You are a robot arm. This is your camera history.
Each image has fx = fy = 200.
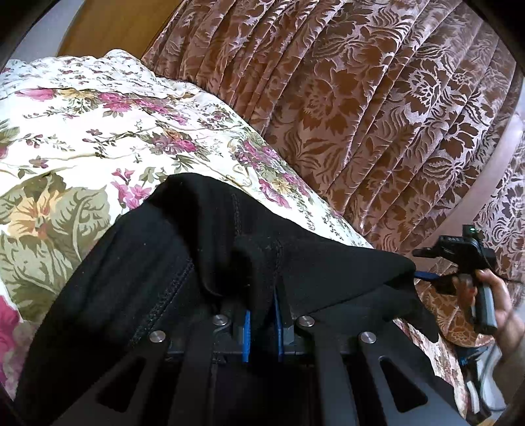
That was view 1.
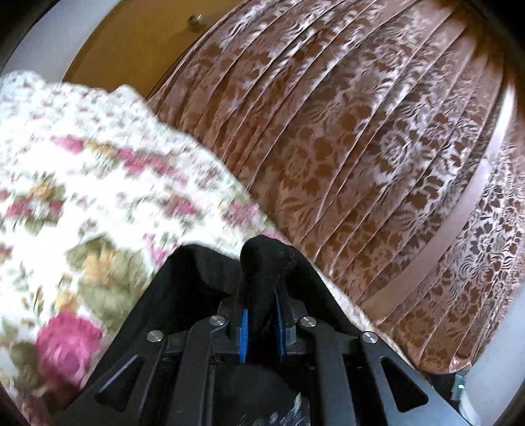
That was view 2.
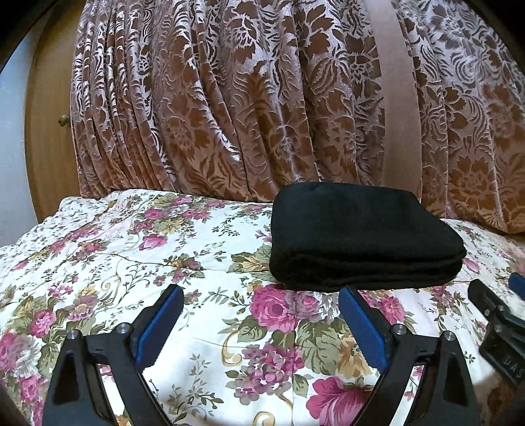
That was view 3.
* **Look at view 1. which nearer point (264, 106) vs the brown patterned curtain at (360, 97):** brown patterned curtain at (360, 97)
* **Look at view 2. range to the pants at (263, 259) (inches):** 4.4
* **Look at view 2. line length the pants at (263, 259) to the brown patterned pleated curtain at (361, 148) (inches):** 19.8
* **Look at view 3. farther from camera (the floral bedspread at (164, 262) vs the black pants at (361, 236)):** floral bedspread
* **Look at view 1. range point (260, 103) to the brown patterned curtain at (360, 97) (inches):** 9.6
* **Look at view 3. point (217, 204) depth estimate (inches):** 19.1
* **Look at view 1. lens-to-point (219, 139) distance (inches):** 12.2
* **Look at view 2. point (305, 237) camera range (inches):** 23.8
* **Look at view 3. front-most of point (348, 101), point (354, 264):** point (354, 264)
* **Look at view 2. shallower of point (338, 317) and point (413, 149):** point (338, 317)
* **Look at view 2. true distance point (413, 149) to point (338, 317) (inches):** 23.9
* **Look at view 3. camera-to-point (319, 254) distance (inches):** 7.5
